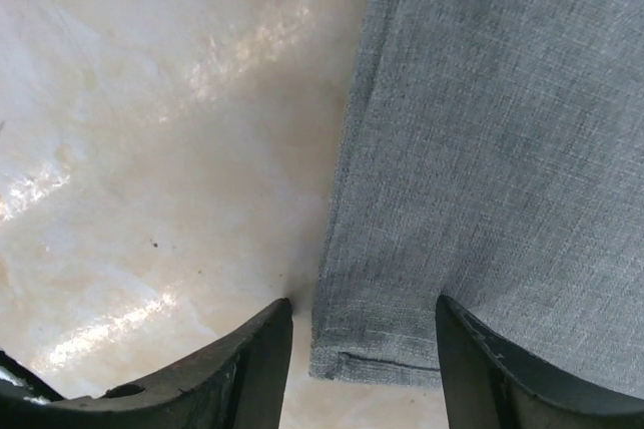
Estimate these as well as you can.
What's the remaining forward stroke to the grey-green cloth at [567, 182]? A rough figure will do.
2 centimetres.
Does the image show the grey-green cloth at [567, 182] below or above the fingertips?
Above.
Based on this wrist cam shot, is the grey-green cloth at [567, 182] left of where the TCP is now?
Nope.
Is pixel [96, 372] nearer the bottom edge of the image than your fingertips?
Yep.
